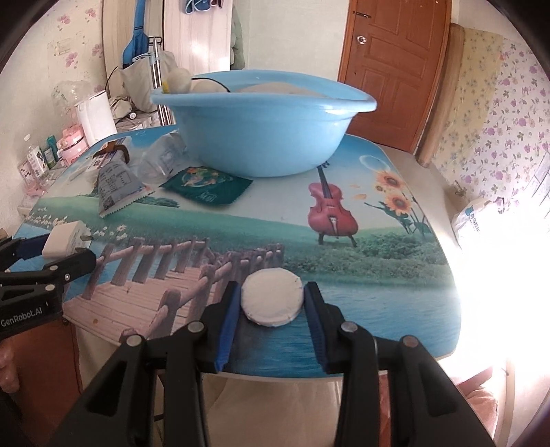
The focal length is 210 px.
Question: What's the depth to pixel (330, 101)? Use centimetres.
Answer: 12.4 cm

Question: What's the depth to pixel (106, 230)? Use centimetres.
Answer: 15.5 cm

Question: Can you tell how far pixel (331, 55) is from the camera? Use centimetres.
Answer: 109.9 cm

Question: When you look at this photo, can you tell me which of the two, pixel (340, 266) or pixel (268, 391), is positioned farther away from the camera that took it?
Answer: pixel (340, 266)

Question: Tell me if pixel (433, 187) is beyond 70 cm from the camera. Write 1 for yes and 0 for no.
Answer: 1

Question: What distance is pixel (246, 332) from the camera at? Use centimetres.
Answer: 11.4 cm

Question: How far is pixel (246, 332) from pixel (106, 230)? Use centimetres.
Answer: 16.1 cm

